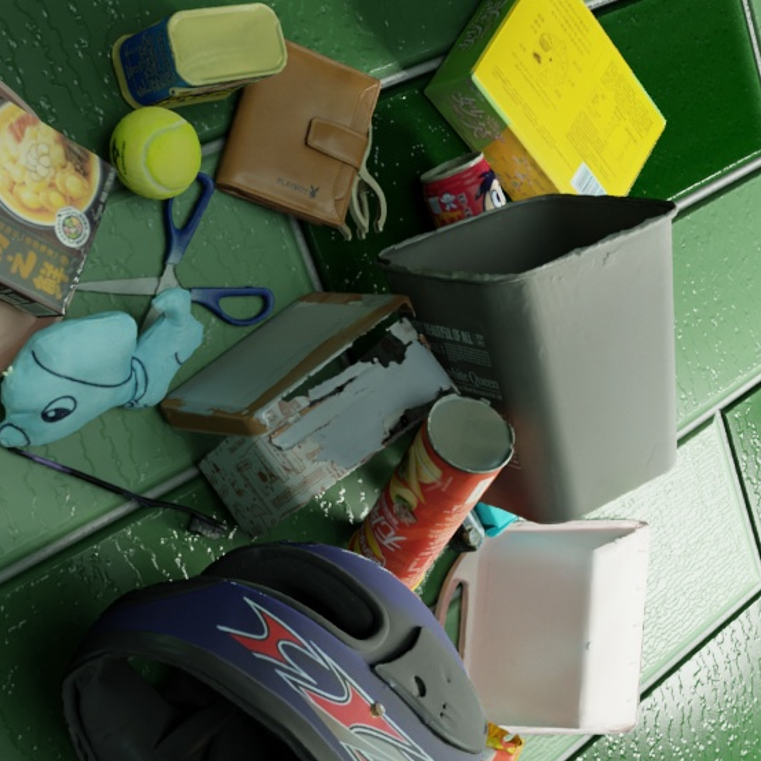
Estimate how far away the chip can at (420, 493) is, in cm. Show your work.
Edge pixels: (490, 404), (383, 567)
Actual size parallel to the image plane ~ 15.5 cm
Size in the image = sqrt((490 - 383)**2 + (567 - 404)**2) = 195 px
Focal length ~ 1260 px
Depth = focal length * actual size / size in the image = 1260 * 15.5 / 195 = 100.2 cm
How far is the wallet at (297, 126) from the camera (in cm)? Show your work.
Edge pixels: (326, 57), (278, 211)
Actual size parallel to the image plane ~ 12.9 cm
Size in the image = sqrt((326 - 278)**2 + (211 - 57)**2) = 161 px
Depth = focal length * actual size / size in the image = 1260 * 12.9 / 161 = 101.0 cm
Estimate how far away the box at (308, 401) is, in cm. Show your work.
Edge pixels: (200, 470), (412, 321)
Actual size parallel to the image plane ~ 19.9 cm
Size in the image = sqrt((412 - 200)**2 + (470 - 321)**2) = 259 px
Depth = focal length * actual size / size in the image = 1260 * 19.9 / 259 = 96.8 cm
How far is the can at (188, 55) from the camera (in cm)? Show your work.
Edge pixels: (113, 68), (285, 39)
Actual size parallel to the image plane ~ 12.9 cm
Size in the image = sqrt((285 - 113)**2 + (68 - 39)**2) = 174 px
Depth = focal length * actual size / size in the image = 1260 * 12.9 / 174 = 93.4 cm
